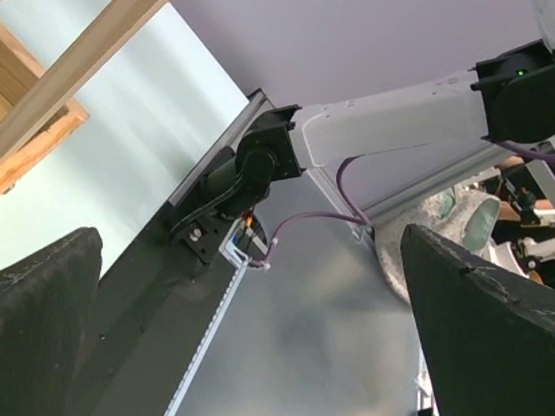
For point (247, 43) versus point (506, 350), closer to the camera is point (506, 350).
Point (79, 114) lies at a distance from point (544, 79) of about 41 centimeters.
Point (522, 315) lies at a distance from point (247, 43) of about 84 centimeters.
From the viewpoint of this photo, point (522, 315) is 9 centimeters away.
Of point (176, 44) and point (544, 79), the more remote from the camera is point (176, 44).
The estimated depth of point (28, 184) from the camera is 45 centimeters.
The range from the camera to point (79, 114) is 47 centimeters.
